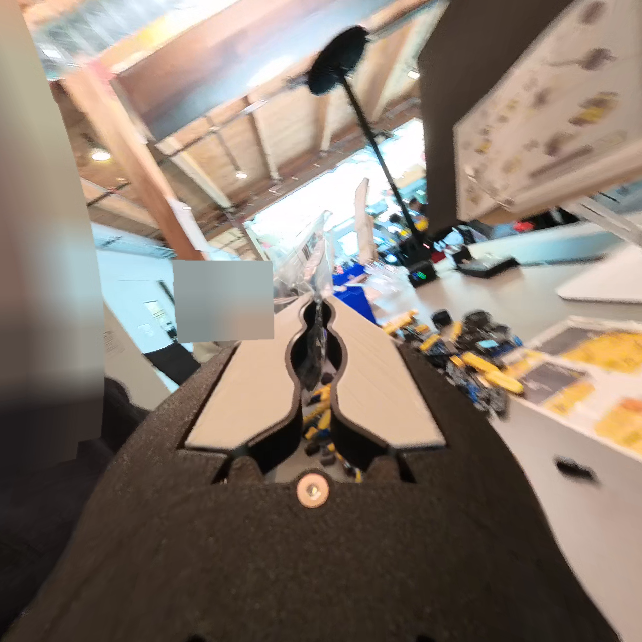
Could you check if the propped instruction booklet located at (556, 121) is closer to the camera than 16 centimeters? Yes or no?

no

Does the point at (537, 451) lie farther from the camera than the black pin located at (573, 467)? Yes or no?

yes

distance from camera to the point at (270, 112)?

414.2 centimeters

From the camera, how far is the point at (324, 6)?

205.3 centimeters

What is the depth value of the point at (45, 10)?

139.6 centimeters

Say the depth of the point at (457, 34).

34.5 centimeters

